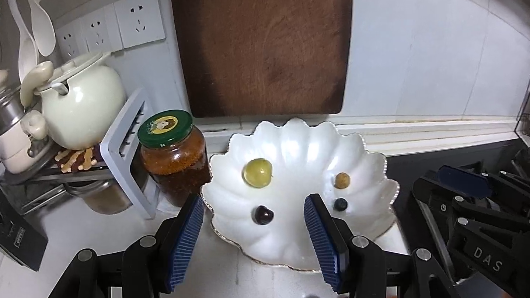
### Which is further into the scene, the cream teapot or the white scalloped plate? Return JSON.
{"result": "white scalloped plate"}

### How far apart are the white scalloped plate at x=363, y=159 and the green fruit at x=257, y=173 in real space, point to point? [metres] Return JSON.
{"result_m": 0.183}

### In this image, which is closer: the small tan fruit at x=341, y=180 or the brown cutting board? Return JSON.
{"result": "brown cutting board"}

